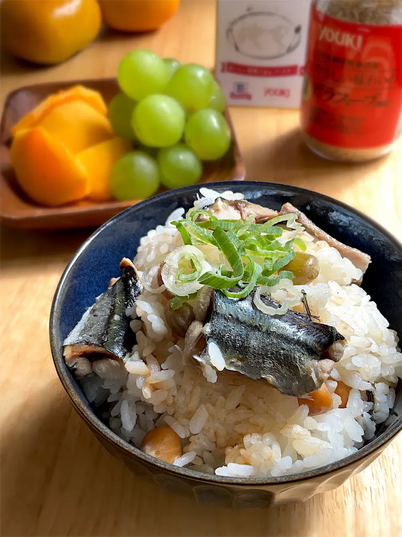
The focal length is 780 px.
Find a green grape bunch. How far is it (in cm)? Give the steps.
Position in the image: (165, 123)
Opposite edges: (153, 194), (174, 58)
Apparent size = √((174 - 153)² + (194 - 58)²) = 138 px
Actual size ≈ 7.0 cm
Depth = focal length × actual size / apparent size = 780 × 7.0 / 138 = 39.6 cm
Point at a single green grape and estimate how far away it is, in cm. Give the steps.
Position in the image: (158, 121)
Opposite edges: (136, 106), (181, 136)
Apparent size = √((181 - 136)² + (136 - 106)²) = 54 px
Actual size ≈ 2.7 cm
Depth = focal length × actual size / apparent size = 780 × 2.7 / 54 = 39.0 cm
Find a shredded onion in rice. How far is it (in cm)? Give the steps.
Position in the image: (173, 271)
Opposite edges: (173, 294), (192, 246)
Apparent size = √((192 - 173)² + (294 - 246)²) = 52 px
Actual size ≈ 1.8 cm
Depth = focal length × actual size / apparent size = 780 × 1.8 / 52 = 27.0 cm
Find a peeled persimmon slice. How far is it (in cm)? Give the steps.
Position in the image: (60, 100)
Opposite edges: (11, 129), (99, 93)
Apparent size = √((99 - 11)² + (129 - 93)²) = 95 px
Actual size ≈ 5.1 cm
Depth = focal length × actual size / apparent size = 780 × 5.1 / 95 = 41.9 cm
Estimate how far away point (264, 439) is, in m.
0.263
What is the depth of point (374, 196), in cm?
40.0
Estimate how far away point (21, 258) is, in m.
0.372
